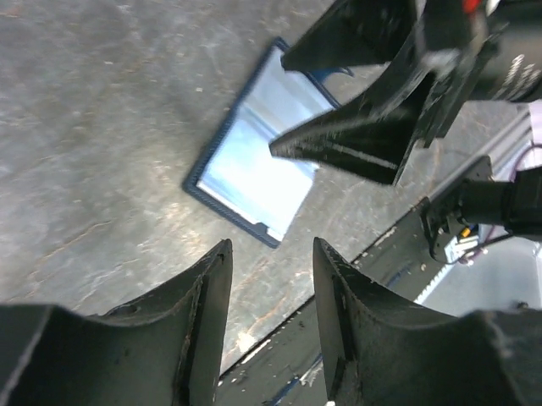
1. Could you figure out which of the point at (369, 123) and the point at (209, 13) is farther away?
the point at (209, 13)
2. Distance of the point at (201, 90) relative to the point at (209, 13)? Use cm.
5.9 cm
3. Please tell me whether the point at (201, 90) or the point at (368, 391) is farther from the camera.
the point at (201, 90)
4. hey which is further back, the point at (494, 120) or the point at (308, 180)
the point at (494, 120)
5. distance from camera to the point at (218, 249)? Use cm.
12.9 cm
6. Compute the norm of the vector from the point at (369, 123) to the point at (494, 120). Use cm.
51.1 cm
